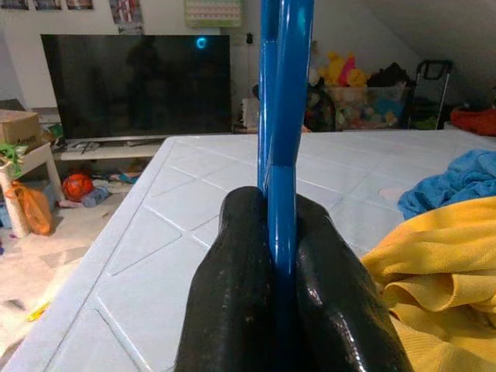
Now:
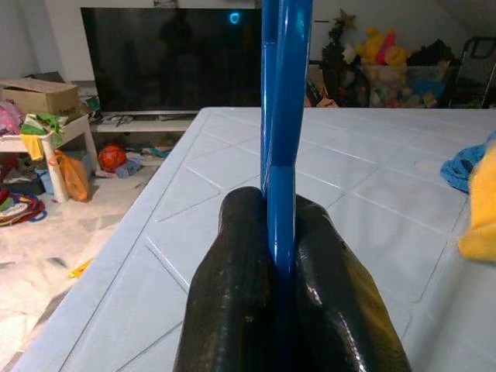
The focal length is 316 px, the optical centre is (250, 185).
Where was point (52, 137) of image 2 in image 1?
[9, 168]
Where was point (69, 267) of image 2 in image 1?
[28, 310]
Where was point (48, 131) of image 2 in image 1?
[5, 162]
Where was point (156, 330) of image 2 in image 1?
out of view
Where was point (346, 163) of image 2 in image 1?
[312, 194]
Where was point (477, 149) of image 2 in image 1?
[436, 179]
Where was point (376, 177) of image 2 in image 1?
[341, 209]
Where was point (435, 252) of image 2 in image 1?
hidden
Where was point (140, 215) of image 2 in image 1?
[91, 269]
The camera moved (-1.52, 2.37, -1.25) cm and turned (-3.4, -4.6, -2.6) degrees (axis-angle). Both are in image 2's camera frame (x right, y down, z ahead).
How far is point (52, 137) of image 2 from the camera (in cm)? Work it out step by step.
In image 1: (9, 168)
Lens distortion: small
Without the rotation = (9, 168) rotated by (3.4, 4.6, 2.6) degrees = (47, 141)
Parallax in x = 47 - 52 = -5 px, too small to triangulate
Estimated depth ≈ 168.0 cm
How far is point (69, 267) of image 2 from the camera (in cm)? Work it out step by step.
In image 1: (28, 310)
Lens distortion: small
Without the rotation = (28, 310) rotated by (3.4, 4.6, 2.6) degrees = (63, 274)
Parallax in y = 274 - 267 = 7 px, too small to triangulate
Estimated depth ≈ 133.0 cm
